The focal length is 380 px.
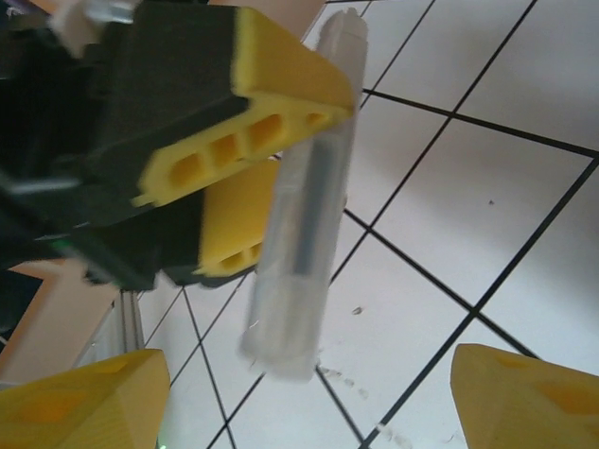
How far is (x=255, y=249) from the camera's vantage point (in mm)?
148

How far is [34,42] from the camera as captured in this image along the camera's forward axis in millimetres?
99

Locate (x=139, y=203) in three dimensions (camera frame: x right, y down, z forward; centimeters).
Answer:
(-4.3, -0.6, 9.9)

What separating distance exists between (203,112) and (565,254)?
7.16 inches

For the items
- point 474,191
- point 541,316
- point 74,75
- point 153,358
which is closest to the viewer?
point 153,358

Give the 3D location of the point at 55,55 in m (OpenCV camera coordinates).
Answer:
(-0.069, -0.048, 0.105)

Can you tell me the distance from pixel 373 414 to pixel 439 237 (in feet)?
0.374

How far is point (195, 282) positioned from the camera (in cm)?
14.9

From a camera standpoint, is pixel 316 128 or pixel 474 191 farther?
pixel 474 191

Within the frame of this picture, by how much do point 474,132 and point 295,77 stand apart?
187 millimetres

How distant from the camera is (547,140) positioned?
0.681ft

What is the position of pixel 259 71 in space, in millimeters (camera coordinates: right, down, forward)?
(-10, -38, 92)

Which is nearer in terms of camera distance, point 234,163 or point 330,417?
point 234,163

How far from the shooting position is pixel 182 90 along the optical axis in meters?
0.090

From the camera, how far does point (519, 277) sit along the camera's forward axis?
0.623 feet

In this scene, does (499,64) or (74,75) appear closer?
(74,75)

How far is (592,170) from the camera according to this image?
18.5 cm

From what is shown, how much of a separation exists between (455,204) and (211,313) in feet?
0.885

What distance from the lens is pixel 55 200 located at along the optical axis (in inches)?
3.56

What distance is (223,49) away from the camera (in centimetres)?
9.6

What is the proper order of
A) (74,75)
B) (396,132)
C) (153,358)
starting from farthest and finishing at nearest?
(396,132)
(74,75)
(153,358)

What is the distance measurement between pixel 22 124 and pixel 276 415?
0.248 meters
